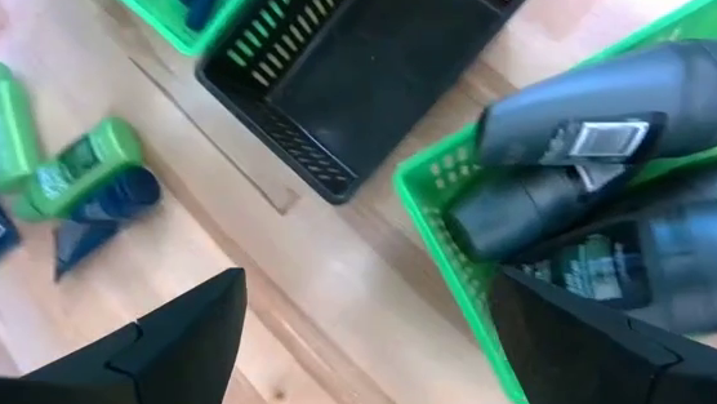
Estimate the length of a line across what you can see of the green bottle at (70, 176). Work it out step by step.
True span ≈ 10.4 cm
Edges: (16, 215), (135, 132)
Span in the image = √((135 - 16)² + (215 - 132)²) = 145 px
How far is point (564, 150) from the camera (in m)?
0.157
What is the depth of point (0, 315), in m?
0.316
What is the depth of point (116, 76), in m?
0.303
